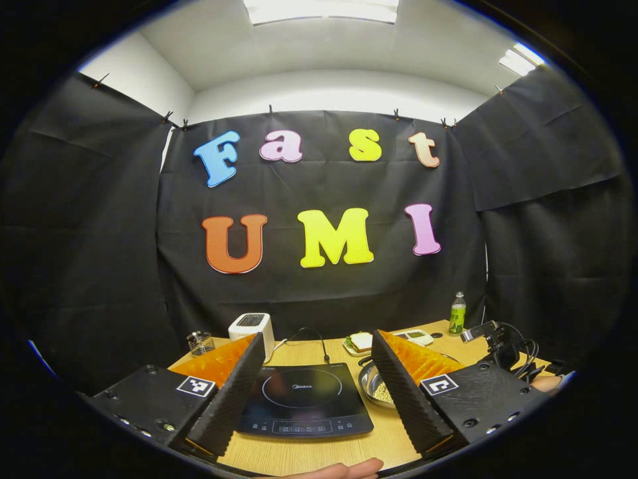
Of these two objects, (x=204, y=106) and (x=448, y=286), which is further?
(x=204, y=106)

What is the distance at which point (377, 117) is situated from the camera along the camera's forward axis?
1125mm

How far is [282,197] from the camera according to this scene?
988 mm

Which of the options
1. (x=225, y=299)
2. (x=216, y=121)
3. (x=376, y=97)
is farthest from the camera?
(x=376, y=97)

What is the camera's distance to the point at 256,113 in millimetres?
1124

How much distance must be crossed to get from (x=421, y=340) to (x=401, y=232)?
56.9 cm

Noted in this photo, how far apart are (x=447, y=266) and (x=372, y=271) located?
397 mm

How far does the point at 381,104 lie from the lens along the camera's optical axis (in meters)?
1.333

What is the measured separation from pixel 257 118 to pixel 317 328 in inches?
54.24

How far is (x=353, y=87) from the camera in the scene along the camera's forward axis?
1.425 metres

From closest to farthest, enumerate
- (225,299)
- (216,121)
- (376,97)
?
(225,299) < (216,121) < (376,97)

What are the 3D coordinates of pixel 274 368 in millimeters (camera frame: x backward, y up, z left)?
(-524, -445, 136)

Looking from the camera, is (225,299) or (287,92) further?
(287,92)

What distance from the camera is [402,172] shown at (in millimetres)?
1037

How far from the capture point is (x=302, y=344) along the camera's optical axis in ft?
2.498

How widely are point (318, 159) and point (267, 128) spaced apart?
406 mm

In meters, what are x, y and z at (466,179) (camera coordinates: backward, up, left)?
(-1.001, 0.414, -0.879)

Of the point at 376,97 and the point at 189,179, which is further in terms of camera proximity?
the point at 376,97

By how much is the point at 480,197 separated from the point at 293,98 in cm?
167.9

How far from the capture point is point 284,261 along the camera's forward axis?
929 millimetres

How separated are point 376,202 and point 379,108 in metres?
1.017

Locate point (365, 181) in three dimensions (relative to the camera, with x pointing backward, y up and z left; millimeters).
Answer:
(-1028, 334, -238)

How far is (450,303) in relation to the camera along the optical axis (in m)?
0.856
